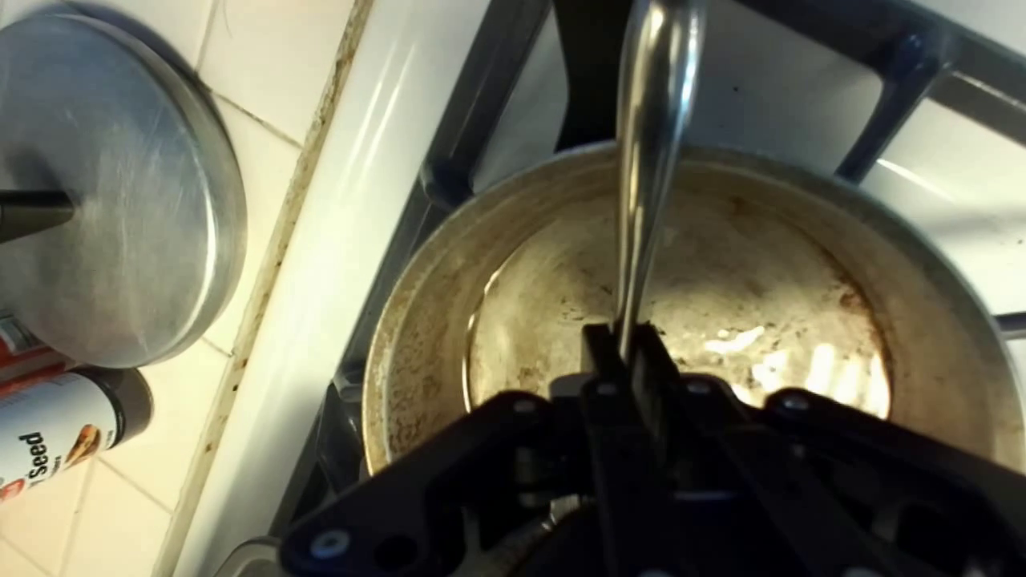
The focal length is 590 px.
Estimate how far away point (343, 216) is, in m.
0.26
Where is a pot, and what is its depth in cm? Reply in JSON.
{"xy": [806, 297], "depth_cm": 17.3}
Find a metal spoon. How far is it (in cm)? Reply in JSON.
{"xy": [664, 37], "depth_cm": 13.6}
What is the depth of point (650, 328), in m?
0.16
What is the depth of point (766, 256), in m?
0.17
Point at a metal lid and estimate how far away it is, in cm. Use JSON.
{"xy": [119, 279], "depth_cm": 26.7}
